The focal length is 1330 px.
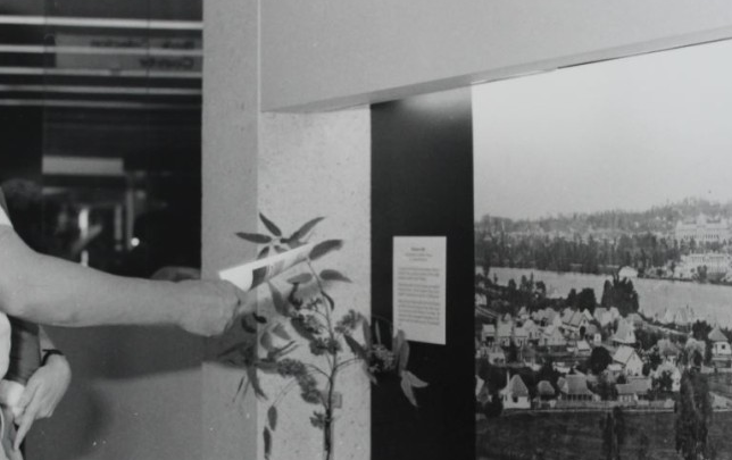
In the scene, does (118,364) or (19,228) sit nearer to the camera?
(118,364)

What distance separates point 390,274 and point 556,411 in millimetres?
711

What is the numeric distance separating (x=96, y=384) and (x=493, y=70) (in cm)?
326

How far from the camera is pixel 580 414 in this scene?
9.15ft

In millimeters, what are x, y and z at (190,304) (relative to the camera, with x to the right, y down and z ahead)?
(-277, 118, 2093)

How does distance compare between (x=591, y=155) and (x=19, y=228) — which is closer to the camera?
(x=591, y=155)

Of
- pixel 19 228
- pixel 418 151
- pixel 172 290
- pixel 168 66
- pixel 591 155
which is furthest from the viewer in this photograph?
pixel 19 228

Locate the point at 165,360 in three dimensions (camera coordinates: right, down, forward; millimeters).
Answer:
(-709, 462, 4677)

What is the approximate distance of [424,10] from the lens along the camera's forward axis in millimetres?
2810

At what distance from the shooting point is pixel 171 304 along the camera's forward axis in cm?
207

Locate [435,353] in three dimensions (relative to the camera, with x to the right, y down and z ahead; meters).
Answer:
(0.17, 0.30, 3.26)

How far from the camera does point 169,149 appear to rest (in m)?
4.95

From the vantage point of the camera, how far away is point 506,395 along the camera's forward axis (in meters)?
3.02

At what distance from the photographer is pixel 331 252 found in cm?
345

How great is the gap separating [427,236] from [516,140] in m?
0.43

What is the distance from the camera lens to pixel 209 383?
3.74 metres

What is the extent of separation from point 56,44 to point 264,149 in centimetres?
327

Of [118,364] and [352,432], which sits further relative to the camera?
[118,364]

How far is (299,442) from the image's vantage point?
3478 millimetres

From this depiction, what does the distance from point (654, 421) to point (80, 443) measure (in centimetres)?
352

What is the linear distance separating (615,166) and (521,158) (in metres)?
0.31

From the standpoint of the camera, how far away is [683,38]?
2.19 meters

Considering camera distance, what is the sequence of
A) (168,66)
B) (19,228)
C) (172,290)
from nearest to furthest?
(172,290)
(168,66)
(19,228)
